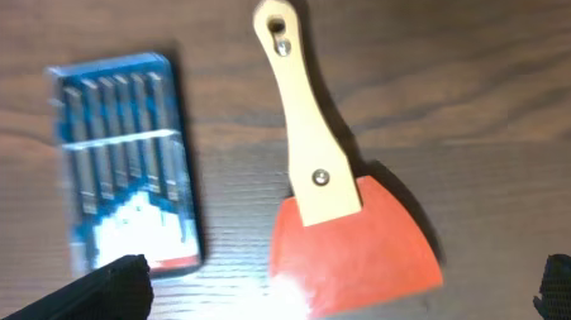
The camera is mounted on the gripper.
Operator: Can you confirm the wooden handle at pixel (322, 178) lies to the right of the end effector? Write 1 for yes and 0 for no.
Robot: 0
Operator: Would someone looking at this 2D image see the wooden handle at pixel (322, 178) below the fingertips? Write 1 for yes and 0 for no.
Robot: 0
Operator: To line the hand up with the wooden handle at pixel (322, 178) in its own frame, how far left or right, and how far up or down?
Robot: 1.2 centimetres to the left; 4.4 centimetres down
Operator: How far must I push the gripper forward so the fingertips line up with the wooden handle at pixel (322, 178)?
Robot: 12.6 centimetres
